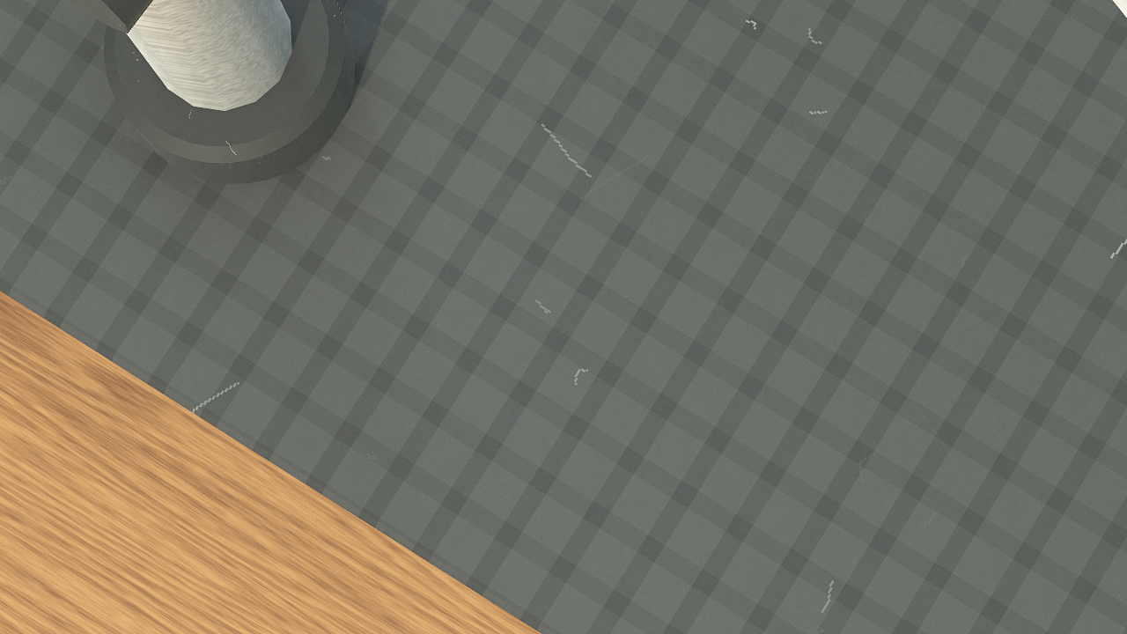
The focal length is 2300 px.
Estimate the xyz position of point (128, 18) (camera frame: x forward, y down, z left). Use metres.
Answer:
(0.506, -0.065, 0.095)

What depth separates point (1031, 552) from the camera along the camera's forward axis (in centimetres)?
66.4

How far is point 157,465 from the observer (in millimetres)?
1296

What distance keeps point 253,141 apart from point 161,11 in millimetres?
97

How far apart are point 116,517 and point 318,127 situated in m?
0.67

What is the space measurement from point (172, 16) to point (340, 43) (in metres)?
0.10

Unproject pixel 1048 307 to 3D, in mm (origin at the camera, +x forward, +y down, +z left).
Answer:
(676, -3, -142)

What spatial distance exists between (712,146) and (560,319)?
69mm

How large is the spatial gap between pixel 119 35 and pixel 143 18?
0.10 m

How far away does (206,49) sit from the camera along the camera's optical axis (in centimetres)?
59.8

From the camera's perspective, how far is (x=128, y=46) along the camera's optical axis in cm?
65.9

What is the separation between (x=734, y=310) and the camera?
67.8 cm

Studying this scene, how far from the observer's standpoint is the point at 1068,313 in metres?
0.68

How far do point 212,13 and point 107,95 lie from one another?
128 millimetres

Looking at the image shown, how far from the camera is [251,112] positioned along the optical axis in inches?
25.78

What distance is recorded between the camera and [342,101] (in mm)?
677

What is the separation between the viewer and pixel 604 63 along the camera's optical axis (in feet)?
2.27

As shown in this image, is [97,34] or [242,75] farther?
[97,34]

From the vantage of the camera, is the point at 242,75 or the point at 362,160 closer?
the point at 242,75

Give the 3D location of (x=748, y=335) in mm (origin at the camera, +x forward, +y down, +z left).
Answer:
(677, 5, -54)
